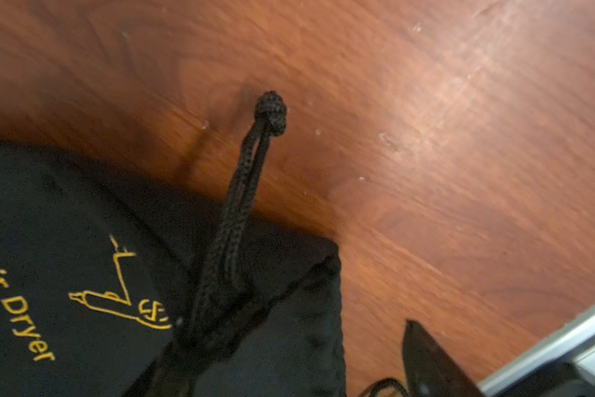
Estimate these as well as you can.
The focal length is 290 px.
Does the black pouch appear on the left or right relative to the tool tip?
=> Left
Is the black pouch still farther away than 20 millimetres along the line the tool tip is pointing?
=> Yes
